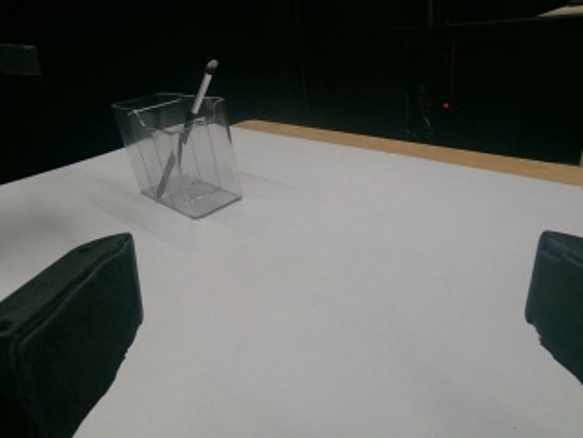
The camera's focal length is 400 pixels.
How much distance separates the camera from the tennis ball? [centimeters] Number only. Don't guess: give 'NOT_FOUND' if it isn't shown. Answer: NOT_FOUND
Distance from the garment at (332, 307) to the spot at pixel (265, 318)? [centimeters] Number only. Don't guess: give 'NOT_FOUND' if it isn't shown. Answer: NOT_FOUND
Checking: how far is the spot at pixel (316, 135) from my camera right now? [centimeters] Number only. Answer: 62.1
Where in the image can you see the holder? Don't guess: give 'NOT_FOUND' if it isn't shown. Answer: (177, 156)
